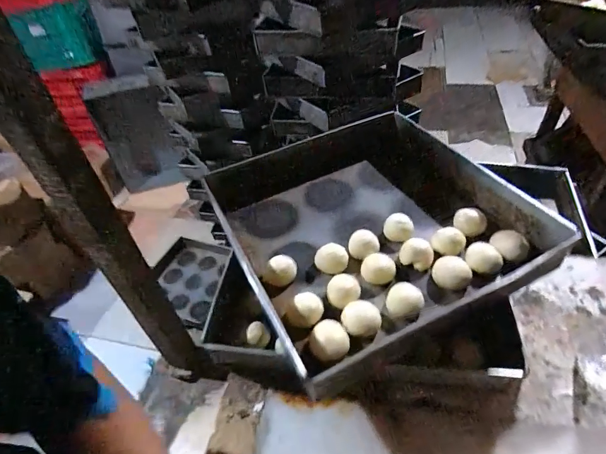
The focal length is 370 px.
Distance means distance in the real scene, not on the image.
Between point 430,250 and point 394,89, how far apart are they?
87.7cm

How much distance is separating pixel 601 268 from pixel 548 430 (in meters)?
0.32

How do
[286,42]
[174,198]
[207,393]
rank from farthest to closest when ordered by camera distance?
[174,198], [207,393], [286,42]

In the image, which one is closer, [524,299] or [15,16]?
[15,16]

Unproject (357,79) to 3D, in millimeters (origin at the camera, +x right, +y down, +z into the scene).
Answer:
(183, -493, 1232)

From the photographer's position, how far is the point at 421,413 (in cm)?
47.0

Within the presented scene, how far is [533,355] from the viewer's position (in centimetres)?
52.2

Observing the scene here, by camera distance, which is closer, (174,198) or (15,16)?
(15,16)

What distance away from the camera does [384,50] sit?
3.785 ft

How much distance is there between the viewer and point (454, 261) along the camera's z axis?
0.52 meters

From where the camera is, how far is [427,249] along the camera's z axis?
1.781 ft

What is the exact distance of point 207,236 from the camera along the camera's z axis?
8.704 feet

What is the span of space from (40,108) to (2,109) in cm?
6.9

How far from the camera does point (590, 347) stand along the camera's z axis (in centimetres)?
52.3

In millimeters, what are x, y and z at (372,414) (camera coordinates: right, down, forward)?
(91, 247, 484)

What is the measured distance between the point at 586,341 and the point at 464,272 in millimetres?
214

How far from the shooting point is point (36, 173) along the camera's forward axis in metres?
0.85

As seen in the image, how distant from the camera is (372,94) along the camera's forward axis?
1.27 m

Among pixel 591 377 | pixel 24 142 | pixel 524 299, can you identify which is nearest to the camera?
pixel 591 377

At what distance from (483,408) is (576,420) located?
4.98 inches

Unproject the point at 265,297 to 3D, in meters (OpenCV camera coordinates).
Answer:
(-0.046, 0.087, 0.449)

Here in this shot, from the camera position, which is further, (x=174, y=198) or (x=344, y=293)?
(x=174, y=198)

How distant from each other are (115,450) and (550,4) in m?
1.82
